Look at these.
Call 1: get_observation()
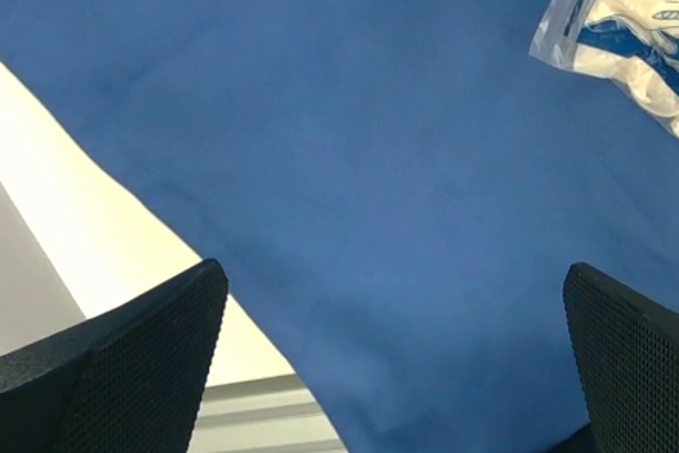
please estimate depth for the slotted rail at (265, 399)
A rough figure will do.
35 cm
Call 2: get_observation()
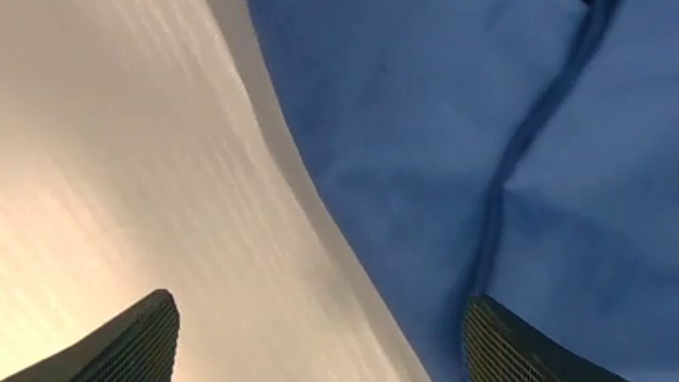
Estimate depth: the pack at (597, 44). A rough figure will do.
20 cm
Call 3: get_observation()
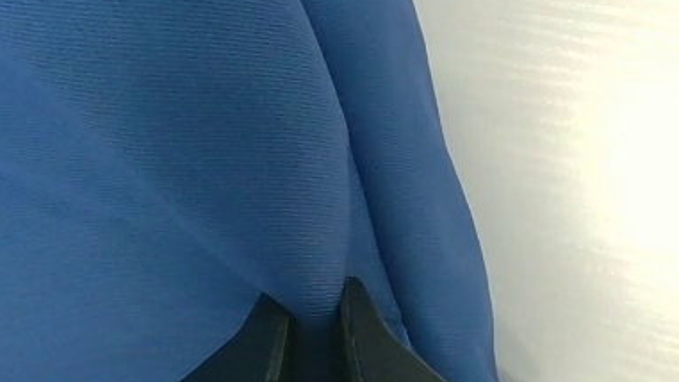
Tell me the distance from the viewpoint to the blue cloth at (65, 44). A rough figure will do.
12 cm
